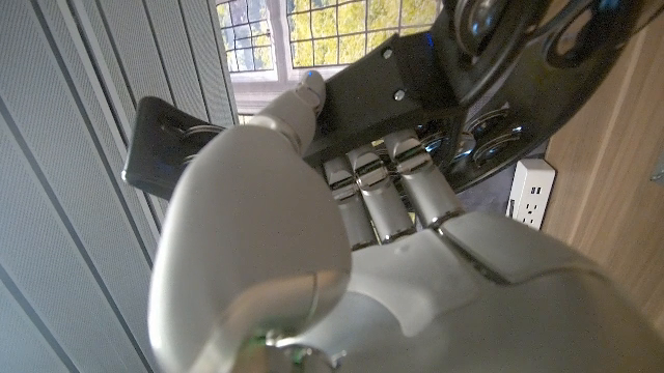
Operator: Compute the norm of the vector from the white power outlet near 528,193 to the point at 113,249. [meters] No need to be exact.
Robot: Roughly 1.45 meters.
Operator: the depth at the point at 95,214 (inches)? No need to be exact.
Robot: Maybe 37 inches.
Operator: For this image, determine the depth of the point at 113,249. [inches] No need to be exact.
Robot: Estimated at 39 inches.
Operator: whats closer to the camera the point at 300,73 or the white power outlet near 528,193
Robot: It looks like the white power outlet near 528,193 is nearer.
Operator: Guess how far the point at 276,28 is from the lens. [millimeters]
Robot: Roughly 593 millimeters.
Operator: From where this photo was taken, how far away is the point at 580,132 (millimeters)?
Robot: Roughly 377 millimeters from the viewpoint.
